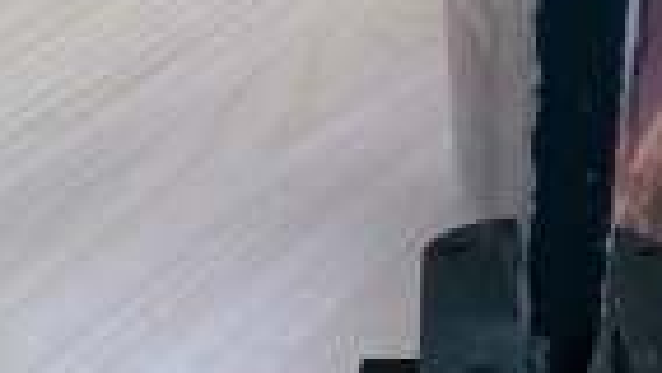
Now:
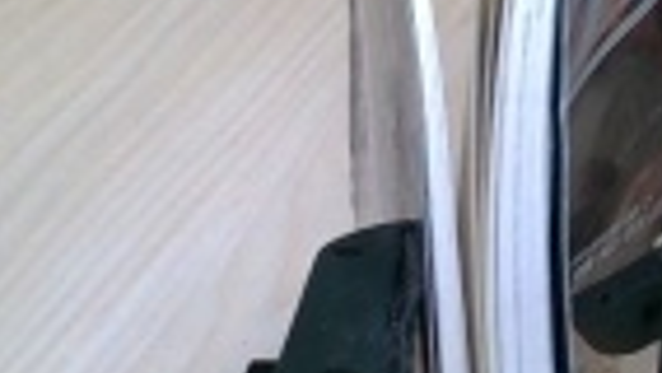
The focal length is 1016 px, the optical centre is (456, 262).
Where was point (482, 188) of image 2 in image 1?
moved
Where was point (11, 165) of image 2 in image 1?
out of view
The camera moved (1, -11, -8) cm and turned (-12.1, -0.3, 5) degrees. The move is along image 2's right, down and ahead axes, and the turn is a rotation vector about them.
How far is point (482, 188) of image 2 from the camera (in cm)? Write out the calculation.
Match in image 1: it moved, so can't triangulate
Depth ≈ 8.4 cm
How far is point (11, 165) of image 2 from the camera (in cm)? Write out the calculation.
Match in image 1: out of view, so can't triangulate
Depth ≈ 39.1 cm
